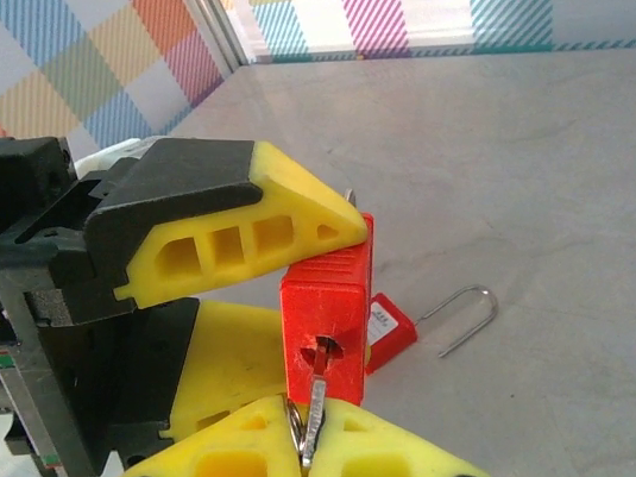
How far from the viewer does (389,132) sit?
0.509 metres

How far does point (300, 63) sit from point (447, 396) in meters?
0.572

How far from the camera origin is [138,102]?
2.367 ft

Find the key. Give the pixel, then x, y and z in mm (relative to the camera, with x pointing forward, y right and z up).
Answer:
(316, 399), at (86, 0, -30)

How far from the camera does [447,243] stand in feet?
1.230

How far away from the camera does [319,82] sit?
64.9 centimetres

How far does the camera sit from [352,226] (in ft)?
0.392

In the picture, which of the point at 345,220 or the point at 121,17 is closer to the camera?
the point at 345,220

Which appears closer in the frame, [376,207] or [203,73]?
[376,207]

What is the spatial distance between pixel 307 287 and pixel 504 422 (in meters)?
0.215

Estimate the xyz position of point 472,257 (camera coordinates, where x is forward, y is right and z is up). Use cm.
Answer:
(35.7, 11.6, -1.5)

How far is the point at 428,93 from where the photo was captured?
53.7 cm

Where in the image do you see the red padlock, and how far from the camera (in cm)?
[325,303], 11.0 cm

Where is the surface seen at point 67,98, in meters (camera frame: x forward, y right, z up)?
(0.637, -0.350, 0.196)

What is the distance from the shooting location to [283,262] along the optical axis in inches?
4.54

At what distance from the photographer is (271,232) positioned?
116 millimetres

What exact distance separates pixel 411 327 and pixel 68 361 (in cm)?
24.1

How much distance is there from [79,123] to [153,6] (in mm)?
218

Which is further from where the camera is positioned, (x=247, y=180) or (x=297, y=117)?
(x=297, y=117)
